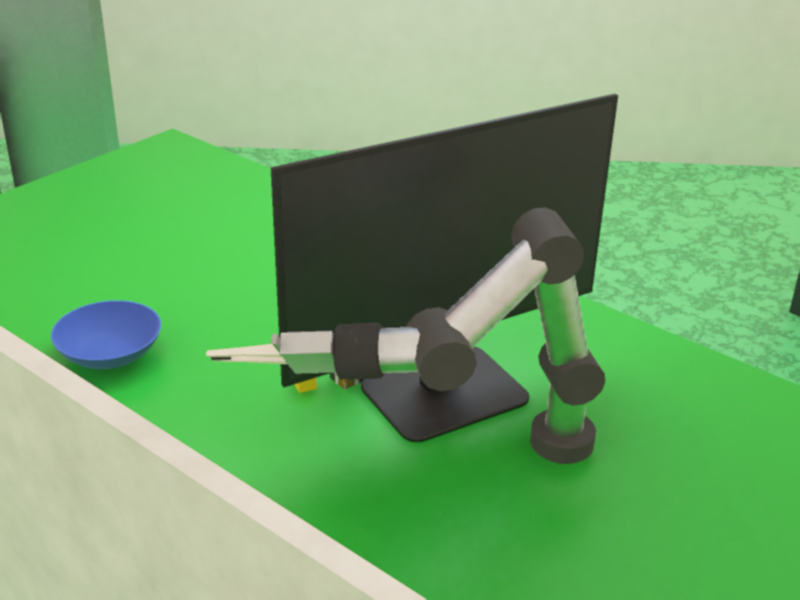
<question>Judging from the image, how far is the bowl at pixel x=106, y=333 from the monitor at pixel x=433, y=239 in centimetres? Format: JSON</question>
<answer>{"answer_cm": 61}</answer>
<question>Under 300 centimetres from the camera, the point at x=447, y=258? Format: JSON</question>
<answer>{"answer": true}</answer>
<question>I'm trying to figure out if the bowl at pixel x=106, y=333 or the monitor at pixel x=433, y=239 is closer to the camera. Which? Format: JSON</question>
<answer>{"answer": "monitor"}</answer>
<question>Along the viewing direction, how far away is the point at x=419, y=402 in centimetres? Format: JSON</question>
<answer>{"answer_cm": 162}</answer>
<question>Verify: the point at x=289, y=555 has smaller depth from the camera than the point at x=74, y=336. Format: JSON</question>
<answer>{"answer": true}</answer>
<question>Which sits further from the lens, the point at x=50, y=449 or the point at x=257, y=347? Format: JSON</question>
<answer>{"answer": "point at x=257, y=347"}</answer>
<question>Depth estimate for the point at x=336, y=465, please. (in centimetres) Format: JSON</question>
<answer>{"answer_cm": 151}</answer>
<question>Next, the distance between the point at x=50, y=449 and the point at x=257, y=347. (in centimetres) Format: JSON</question>
<answer>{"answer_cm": 46}</answer>
